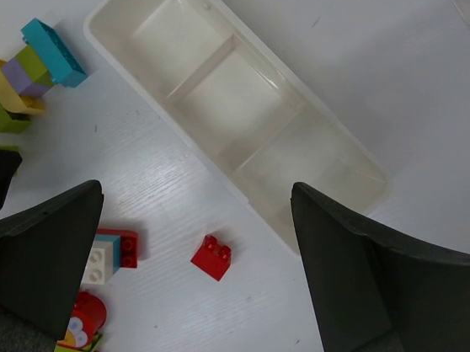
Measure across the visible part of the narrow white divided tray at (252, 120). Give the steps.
Physical size ~ 9.5 cm
Opposite edges: (193, 148), (280, 61)
Apparent size = sqrt((280 - 193)**2 + (148 - 61)**2) = 123 px
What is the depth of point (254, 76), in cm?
31.3
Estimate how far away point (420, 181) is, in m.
0.304
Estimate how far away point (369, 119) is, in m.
0.307
